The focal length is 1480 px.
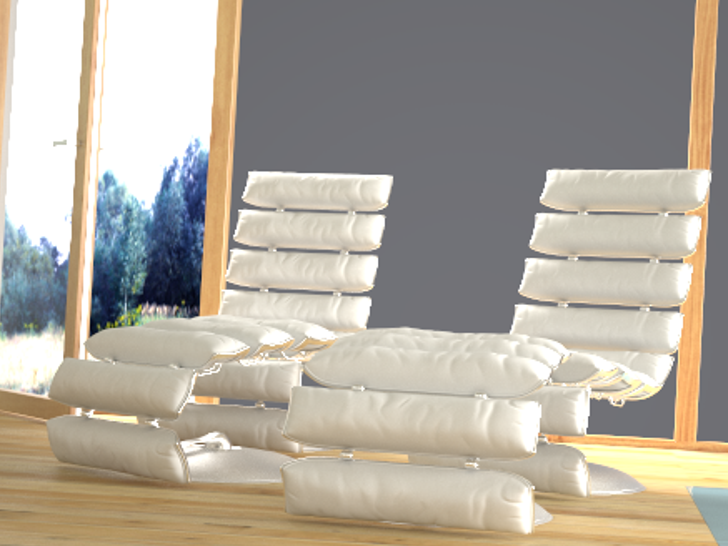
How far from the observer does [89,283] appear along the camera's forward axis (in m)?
5.31

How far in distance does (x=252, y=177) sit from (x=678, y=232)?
5.82 feet

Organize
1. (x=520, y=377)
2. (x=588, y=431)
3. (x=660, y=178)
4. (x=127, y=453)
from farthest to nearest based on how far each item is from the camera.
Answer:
(x=588, y=431) > (x=660, y=178) > (x=127, y=453) > (x=520, y=377)

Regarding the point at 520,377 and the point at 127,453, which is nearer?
the point at 520,377

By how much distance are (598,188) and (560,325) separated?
18.6 inches

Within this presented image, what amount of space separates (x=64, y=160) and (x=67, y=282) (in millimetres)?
448

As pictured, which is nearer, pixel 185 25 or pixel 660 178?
pixel 660 178

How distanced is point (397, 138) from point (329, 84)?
350mm

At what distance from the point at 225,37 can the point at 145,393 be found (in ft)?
8.02

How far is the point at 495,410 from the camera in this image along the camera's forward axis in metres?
3.16

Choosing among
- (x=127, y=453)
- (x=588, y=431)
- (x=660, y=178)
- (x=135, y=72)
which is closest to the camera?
(x=127, y=453)

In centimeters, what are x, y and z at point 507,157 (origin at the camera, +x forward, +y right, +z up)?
(574, 56, 45)

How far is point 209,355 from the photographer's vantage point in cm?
383

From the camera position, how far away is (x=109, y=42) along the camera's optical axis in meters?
29.2

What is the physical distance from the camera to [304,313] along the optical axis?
5248mm

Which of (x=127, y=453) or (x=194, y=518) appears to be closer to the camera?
(x=194, y=518)

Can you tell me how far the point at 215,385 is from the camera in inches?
184

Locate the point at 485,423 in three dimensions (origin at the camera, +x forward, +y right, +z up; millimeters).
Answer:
(3155, 261, -323)

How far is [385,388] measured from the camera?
11.0 ft

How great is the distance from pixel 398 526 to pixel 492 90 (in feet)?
9.22

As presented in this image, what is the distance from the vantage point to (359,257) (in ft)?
17.3

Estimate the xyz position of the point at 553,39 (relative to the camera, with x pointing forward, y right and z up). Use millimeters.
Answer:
(5724, 741, 913)

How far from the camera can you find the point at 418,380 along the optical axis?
10.9 ft
